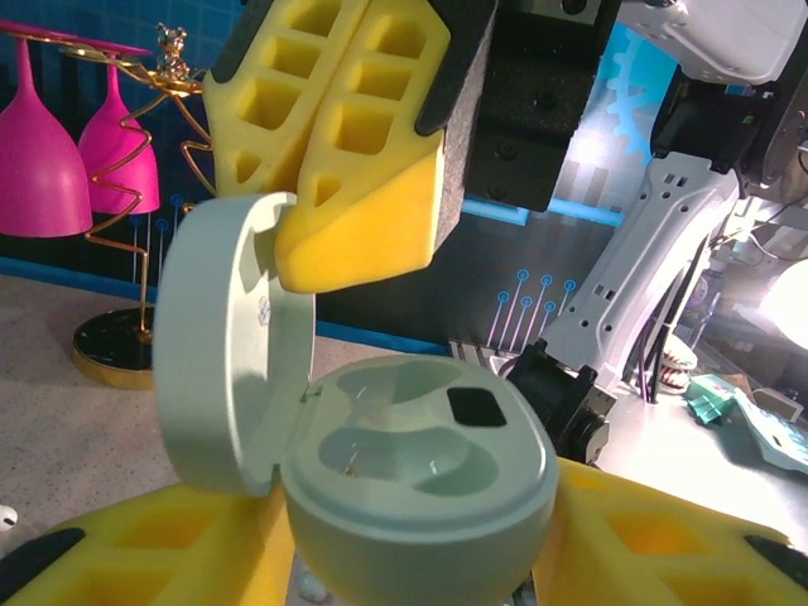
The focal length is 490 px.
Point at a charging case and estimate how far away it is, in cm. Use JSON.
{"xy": [413, 463], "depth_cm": 7.1}
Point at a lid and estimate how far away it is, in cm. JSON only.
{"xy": [229, 302], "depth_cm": 6.4}
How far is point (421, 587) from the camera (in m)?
0.064
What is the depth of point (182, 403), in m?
0.062
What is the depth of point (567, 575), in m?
0.069
